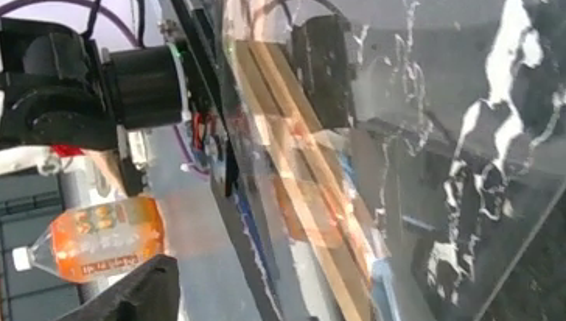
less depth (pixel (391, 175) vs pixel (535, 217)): pixel (535, 217)
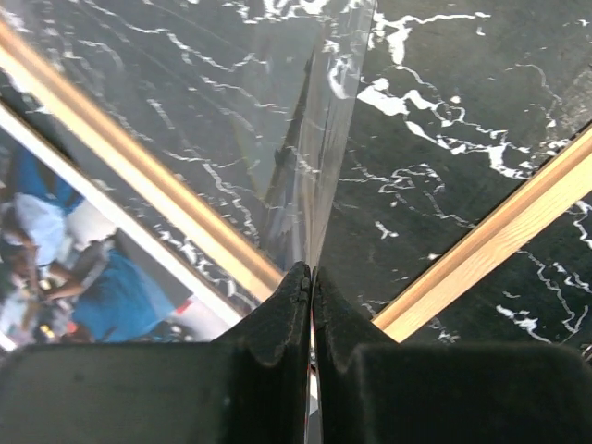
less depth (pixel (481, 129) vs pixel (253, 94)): pixel (481, 129)
